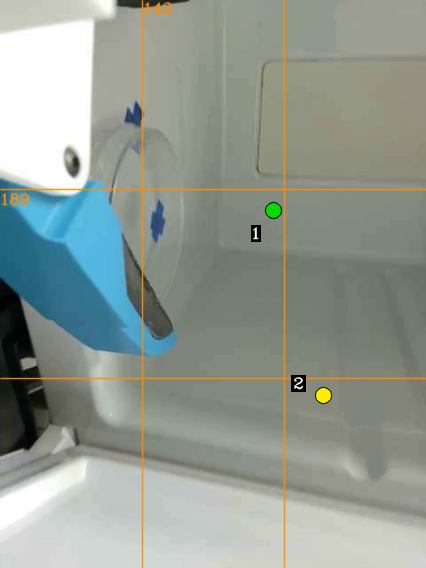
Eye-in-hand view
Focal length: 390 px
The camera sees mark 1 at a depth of 0.400 meters.
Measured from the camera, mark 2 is 0.231 meters away.
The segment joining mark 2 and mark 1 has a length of 0.222 meters.
